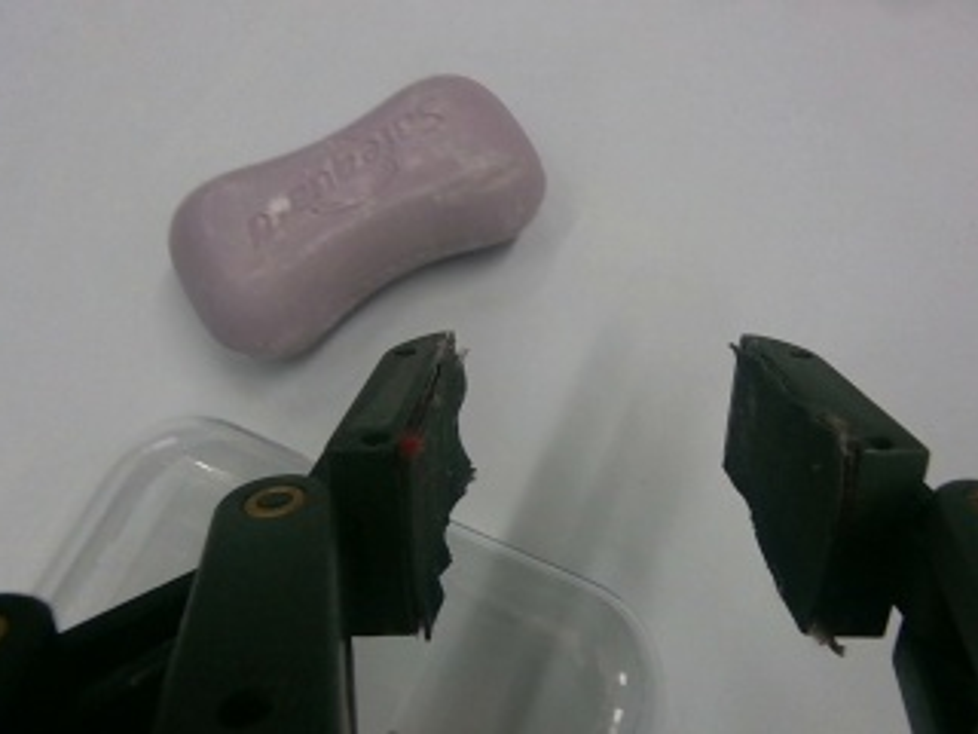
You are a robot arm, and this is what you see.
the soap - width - 38 millimeters
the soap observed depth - 156 millimeters
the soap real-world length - 91 millimeters
